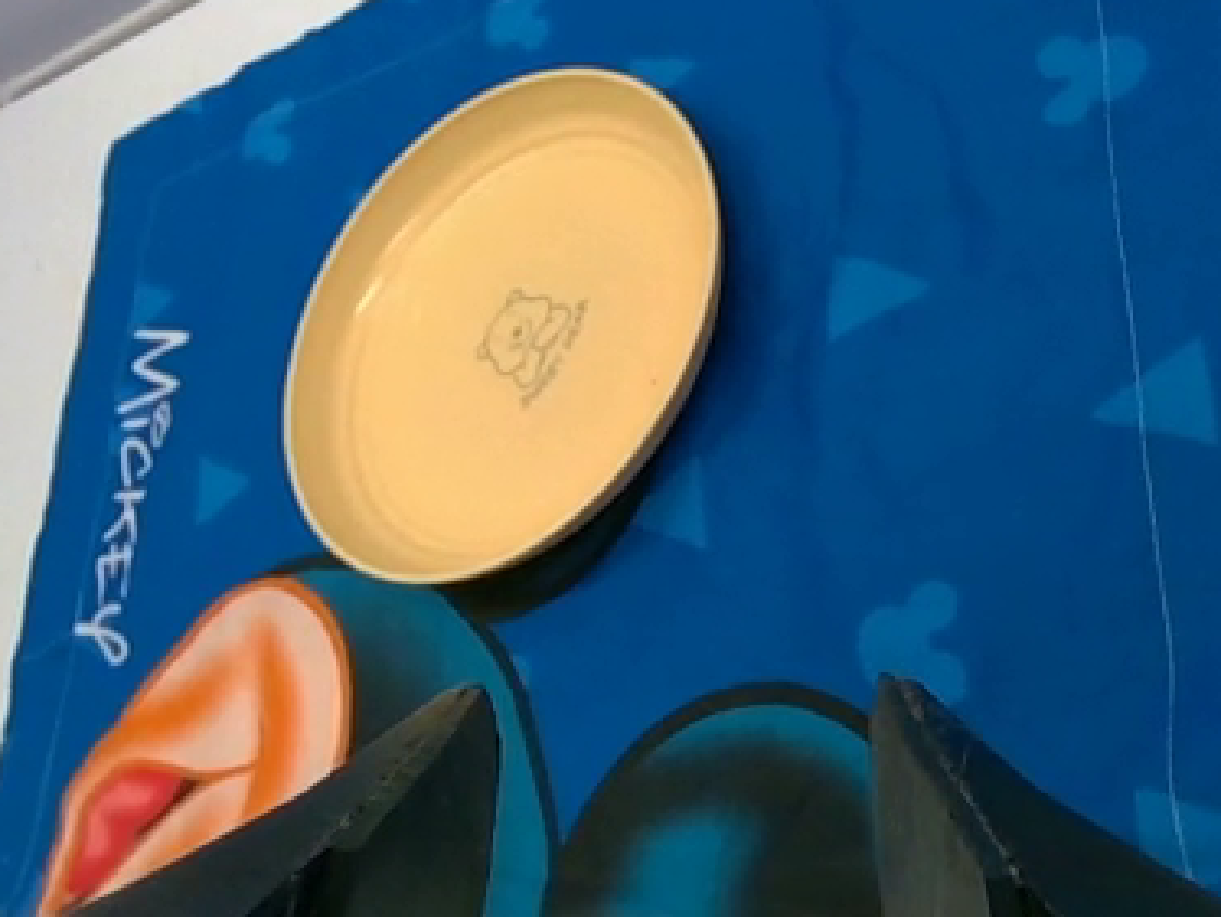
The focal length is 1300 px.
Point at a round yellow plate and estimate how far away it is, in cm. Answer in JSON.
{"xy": [507, 318], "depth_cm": 48.3}
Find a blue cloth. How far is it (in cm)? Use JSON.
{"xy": [994, 451], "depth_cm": 36.3}
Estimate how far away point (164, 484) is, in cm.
58.0
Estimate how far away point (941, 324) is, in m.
0.384
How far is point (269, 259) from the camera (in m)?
0.585
